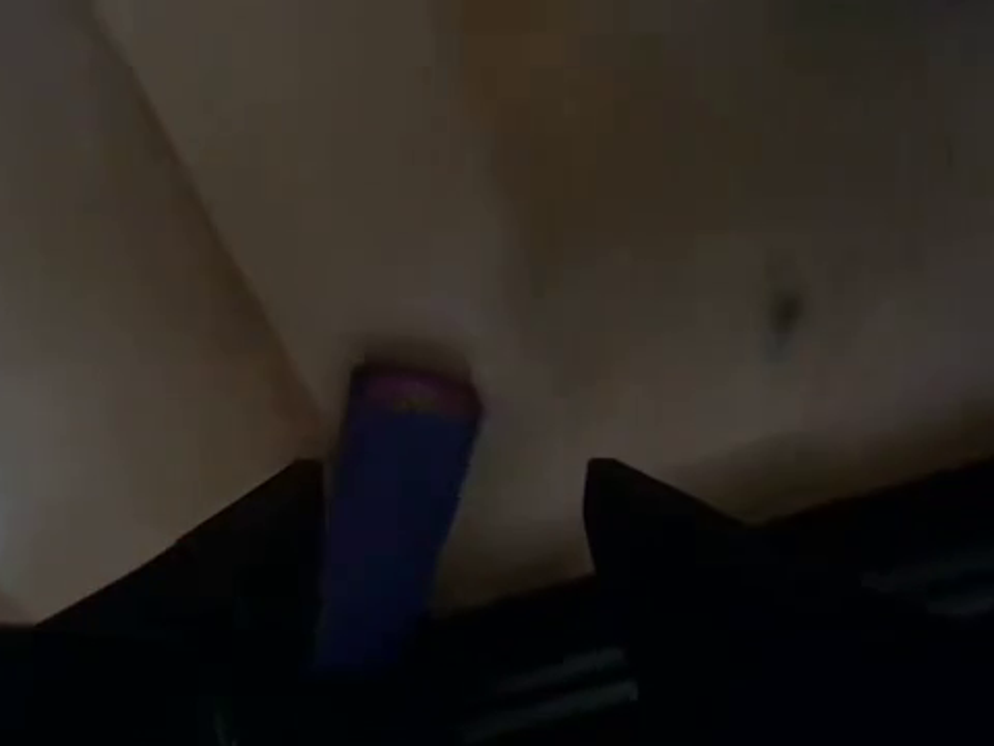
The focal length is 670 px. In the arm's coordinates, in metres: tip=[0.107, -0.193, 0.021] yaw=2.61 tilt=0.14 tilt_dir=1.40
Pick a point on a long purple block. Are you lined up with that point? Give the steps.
Long purple block: at (402, 498)
Going straight down, the gripper lands at: (447, 411)
Error right in the image ≈ -0.009 m
Error up in the image ≈ -0.019 m
Image right, in the arm's axes = (cos(yaw), sin(yaw)) = (cos(2.61), sin(2.61)) = (-0.862, 0.507)
Image up, in the arm's axes = (-sin(yaw), cos(yaw)) = (-0.507, -0.862)
Move = error right · image right + error up · image up = -0.009 · (-0.862, 0.507) + (-0.019) · (-0.507, -0.862) = (0.017, 0.012) m
Target = tip + move = (0.107, -0.193) + (0.017, 0.012) = (0.124, -0.181) m
Distance to move = √(0.017² + 0.012²) = 0.021 m
Lined up (within 0.02 m)? 0.021 ≥ 0.02, so no
